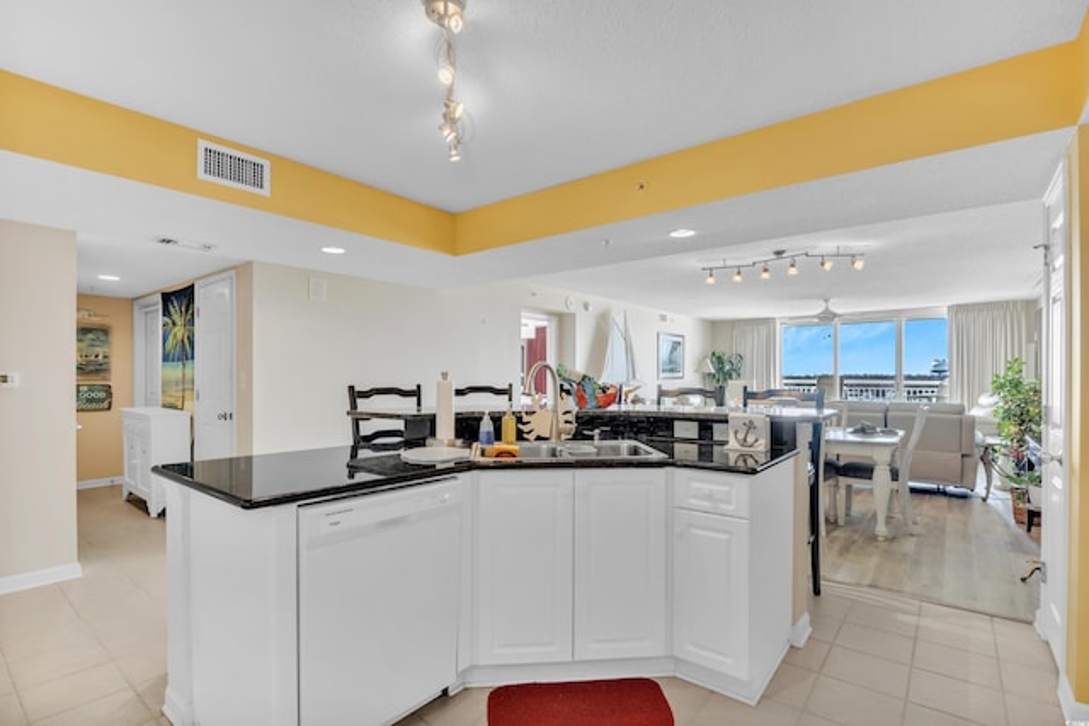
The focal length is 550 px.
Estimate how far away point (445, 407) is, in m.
2.48
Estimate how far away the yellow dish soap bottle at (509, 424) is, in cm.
248.0
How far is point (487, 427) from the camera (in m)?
2.38
